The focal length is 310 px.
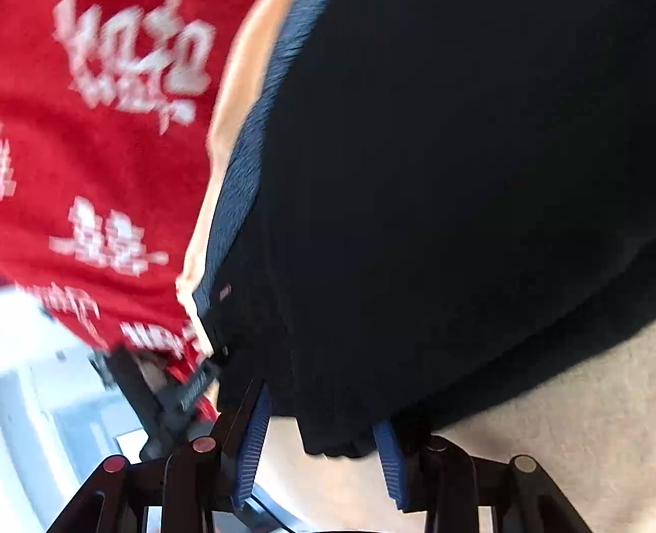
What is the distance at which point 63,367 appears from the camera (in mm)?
2162

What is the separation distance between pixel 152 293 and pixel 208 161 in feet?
1.268

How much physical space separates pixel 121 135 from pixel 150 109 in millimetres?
48

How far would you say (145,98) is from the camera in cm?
21.3

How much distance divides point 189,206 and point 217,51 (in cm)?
22.7

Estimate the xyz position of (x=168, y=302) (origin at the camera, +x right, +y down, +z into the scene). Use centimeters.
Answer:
(-35.2, 7.2, 61.4)

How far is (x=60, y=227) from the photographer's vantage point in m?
0.328

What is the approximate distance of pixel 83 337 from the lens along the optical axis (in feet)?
3.196

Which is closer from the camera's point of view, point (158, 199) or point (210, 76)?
point (210, 76)

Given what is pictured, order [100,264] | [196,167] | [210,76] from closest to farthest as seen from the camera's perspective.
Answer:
1. [210,76]
2. [196,167]
3. [100,264]

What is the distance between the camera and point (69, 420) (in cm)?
240.7

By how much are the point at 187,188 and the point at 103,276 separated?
30.4 cm

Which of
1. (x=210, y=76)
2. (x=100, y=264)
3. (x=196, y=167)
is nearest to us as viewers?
(x=210, y=76)

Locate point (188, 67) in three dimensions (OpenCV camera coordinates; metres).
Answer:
(-0.110, -0.167, 0.196)

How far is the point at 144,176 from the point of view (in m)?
0.301

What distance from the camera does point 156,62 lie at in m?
0.180

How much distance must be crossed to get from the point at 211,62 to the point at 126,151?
0.458 ft

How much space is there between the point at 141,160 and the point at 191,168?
0.192 ft

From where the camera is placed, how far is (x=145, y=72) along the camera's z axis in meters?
0.187

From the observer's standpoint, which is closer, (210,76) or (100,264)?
(210,76)

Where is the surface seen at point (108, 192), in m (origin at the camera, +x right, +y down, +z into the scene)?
(-0.266, -0.100, 0.304)

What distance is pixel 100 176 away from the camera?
27.7 centimetres
